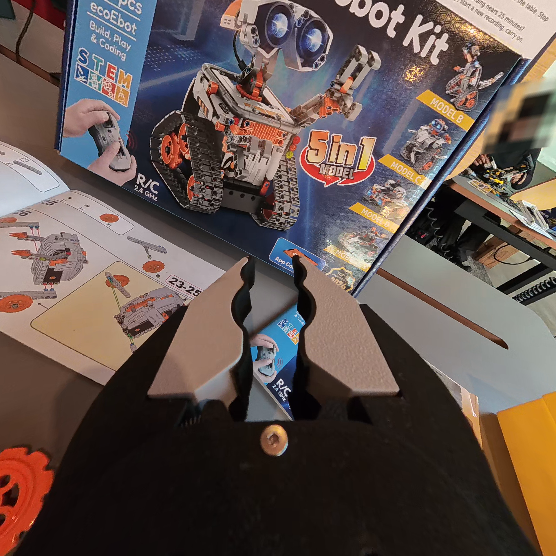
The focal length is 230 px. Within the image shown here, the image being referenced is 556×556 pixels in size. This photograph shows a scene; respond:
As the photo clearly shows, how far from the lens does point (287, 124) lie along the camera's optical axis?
18.9cm

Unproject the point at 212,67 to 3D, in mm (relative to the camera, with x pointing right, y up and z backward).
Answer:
(-51, 164, -181)

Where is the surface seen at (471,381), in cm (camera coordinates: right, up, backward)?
(22.9, -12.3, -27.7)

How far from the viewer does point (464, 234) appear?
1.783m

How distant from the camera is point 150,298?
18.9 centimetres

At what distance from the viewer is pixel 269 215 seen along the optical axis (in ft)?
0.711

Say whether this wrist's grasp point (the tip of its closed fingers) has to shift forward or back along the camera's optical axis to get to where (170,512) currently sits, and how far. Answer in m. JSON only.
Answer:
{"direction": "back", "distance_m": 0.112}

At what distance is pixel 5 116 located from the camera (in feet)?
0.827

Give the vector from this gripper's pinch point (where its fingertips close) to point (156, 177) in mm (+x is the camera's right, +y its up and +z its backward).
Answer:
(-111, 80, -63)

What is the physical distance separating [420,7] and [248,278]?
8.58 inches

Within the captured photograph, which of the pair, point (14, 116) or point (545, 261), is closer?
point (14, 116)

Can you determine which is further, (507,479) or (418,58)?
(507,479)

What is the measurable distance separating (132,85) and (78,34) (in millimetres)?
51

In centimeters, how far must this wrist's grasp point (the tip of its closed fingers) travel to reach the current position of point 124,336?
12.1

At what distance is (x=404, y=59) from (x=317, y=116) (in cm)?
6.9

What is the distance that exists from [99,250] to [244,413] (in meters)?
0.174

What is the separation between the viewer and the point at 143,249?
0.213 m

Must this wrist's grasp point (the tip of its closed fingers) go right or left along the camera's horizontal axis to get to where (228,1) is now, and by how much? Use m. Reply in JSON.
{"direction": "left", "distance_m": 0.034}

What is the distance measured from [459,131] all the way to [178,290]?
25.9 centimetres

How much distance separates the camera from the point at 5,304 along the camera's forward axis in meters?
0.146

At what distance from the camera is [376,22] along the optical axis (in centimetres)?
16.2

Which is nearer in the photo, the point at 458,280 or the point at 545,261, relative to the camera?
the point at 458,280

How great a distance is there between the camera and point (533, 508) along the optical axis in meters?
0.198

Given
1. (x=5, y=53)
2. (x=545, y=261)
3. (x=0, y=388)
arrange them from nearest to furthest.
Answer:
1. (x=0, y=388)
2. (x=5, y=53)
3. (x=545, y=261)

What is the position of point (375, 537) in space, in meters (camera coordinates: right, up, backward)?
(0.016, -0.043, -0.038)

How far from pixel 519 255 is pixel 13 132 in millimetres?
3645

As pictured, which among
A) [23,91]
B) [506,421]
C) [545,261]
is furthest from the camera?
[545,261]
